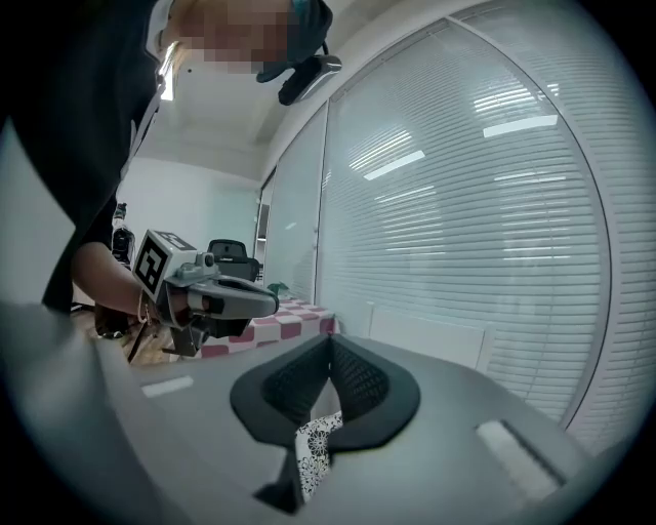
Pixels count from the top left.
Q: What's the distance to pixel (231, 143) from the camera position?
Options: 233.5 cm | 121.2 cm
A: 233.5 cm
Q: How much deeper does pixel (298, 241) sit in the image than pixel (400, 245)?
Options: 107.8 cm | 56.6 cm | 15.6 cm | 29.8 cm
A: 56.6 cm
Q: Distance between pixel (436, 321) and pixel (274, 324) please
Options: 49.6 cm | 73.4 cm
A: 49.6 cm
